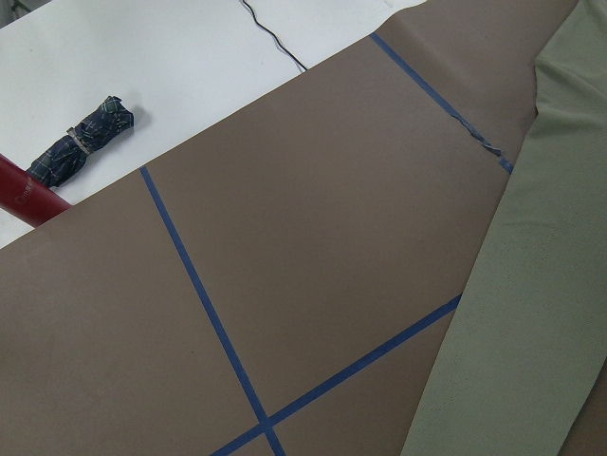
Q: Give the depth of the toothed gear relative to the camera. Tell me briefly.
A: The camera can't see the toothed gear from here.
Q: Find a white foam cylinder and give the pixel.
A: I'd need a view that shows the white foam cylinder, and this one doesn't.
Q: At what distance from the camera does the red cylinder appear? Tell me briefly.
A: About 25.8 inches.
